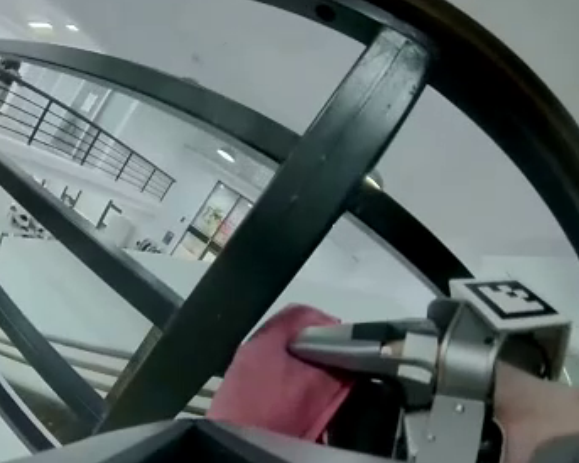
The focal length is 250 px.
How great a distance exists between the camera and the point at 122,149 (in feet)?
16.317

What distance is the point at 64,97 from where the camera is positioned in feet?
14.785

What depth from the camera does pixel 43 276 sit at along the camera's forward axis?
59.81 inches

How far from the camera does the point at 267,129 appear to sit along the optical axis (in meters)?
0.214

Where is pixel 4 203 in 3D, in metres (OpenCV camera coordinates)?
(-4.416, -0.828, 2.531)

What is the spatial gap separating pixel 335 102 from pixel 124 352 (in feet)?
6.542

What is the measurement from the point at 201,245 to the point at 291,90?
496.8 cm

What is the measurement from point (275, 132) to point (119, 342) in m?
1.978

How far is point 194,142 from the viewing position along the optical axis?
23.444 feet

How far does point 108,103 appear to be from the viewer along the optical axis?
4732 millimetres

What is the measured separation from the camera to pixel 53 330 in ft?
4.723

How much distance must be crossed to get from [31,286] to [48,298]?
272mm

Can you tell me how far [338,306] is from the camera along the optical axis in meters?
1.616

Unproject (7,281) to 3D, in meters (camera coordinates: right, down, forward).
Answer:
(-2.719, 0.321, 1.477)

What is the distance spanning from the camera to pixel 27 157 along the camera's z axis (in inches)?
101.72

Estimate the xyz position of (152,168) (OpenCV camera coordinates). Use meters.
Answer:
(-3.479, -1.871, 6.263)
